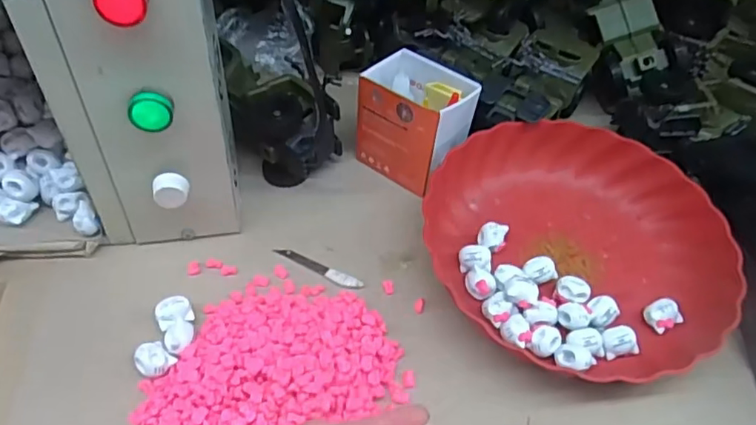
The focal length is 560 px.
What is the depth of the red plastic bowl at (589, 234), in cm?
46.0
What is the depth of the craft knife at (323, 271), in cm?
46.3
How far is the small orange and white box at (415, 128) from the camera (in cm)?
52.6
